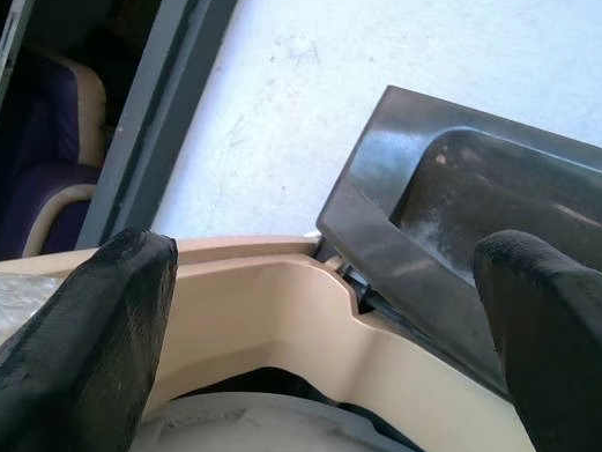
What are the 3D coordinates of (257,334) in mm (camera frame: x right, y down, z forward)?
(-32, 79, 340)

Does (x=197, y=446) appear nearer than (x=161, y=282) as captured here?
No

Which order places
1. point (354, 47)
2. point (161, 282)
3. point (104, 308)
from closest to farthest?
point (104, 308), point (161, 282), point (354, 47)

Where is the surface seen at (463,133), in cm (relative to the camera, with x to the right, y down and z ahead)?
(13.1, -7.5, 37.7)

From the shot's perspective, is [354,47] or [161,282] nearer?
[161,282]

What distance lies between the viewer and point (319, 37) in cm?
58.6

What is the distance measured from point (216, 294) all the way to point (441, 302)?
17.2cm

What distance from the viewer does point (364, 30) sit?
1.842ft

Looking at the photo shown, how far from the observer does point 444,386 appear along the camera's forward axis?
1.166 ft

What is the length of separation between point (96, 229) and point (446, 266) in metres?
0.549

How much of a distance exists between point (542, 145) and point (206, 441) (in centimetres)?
32.5

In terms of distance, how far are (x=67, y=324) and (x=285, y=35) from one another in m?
0.605

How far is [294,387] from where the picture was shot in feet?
1.324

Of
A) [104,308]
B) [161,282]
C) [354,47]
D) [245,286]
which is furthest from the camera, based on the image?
[354,47]

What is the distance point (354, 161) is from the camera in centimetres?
42.2

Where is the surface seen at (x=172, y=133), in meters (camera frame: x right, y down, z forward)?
(-0.185, -0.134, 0.667)

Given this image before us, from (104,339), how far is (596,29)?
1.737 feet

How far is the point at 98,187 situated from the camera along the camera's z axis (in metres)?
0.700

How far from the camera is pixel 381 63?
21.71 inches

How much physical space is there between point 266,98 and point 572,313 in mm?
585

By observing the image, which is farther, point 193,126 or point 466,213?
point 193,126

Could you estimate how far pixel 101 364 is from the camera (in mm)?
62

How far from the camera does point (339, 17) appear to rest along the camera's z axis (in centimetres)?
57.6
